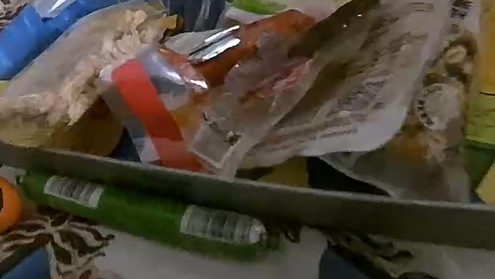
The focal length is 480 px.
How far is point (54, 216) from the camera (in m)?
0.229
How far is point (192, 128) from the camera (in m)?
0.204
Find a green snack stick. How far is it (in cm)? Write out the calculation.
Position in the image: (215, 233)
Opposite edges: (143, 236), (152, 195)
Apparent span = √((152 − 143)² + (236 − 195)²) = 42 px
Real span ≈ 1.8 cm
Distance from the camera = focal length × real span ÷ apparent span = 480 × 1.8 ÷ 42 = 20.6 cm
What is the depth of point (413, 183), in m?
0.155
